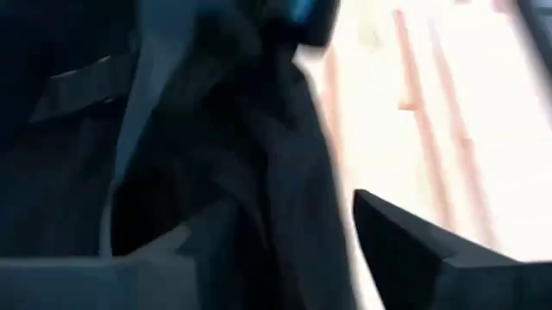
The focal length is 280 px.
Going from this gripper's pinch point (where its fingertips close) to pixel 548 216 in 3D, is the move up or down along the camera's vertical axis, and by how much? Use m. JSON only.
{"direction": "down", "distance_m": 0.048}

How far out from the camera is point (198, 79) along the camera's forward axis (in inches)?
4.24

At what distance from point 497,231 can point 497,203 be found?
3.1 cm

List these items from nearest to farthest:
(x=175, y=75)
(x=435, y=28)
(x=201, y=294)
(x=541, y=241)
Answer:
1. (x=201, y=294)
2. (x=175, y=75)
3. (x=541, y=241)
4. (x=435, y=28)

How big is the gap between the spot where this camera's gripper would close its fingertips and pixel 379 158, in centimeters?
23.0

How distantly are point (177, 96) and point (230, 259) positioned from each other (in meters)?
0.060

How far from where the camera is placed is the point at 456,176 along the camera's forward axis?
31.3 centimetres

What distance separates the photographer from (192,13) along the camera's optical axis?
0.084 meters

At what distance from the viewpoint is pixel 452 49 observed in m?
0.390

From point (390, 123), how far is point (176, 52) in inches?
11.68

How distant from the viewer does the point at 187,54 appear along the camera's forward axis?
90 mm

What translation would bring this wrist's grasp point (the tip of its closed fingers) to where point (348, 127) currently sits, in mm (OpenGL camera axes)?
(74, 52, -214)

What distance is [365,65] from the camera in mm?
362

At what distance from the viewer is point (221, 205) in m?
0.086

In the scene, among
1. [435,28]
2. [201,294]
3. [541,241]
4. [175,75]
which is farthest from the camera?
[435,28]

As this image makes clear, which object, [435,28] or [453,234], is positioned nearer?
[453,234]

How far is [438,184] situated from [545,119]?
0.193 m

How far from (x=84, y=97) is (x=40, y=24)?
40mm

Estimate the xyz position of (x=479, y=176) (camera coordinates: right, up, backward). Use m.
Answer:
(0.234, -0.024, -0.315)

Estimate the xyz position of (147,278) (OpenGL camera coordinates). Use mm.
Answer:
(-18, -17, -39)

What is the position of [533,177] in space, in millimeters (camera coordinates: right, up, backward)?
(300, -25, -321)

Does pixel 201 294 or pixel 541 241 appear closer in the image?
pixel 201 294

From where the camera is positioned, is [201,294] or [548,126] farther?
[548,126]

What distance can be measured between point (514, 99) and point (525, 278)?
1.433 ft

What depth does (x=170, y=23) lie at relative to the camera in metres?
0.084

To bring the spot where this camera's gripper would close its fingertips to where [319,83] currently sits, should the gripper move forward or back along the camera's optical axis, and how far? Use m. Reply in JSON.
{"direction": "forward", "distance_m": 0.235}

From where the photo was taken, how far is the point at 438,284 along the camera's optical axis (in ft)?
0.200
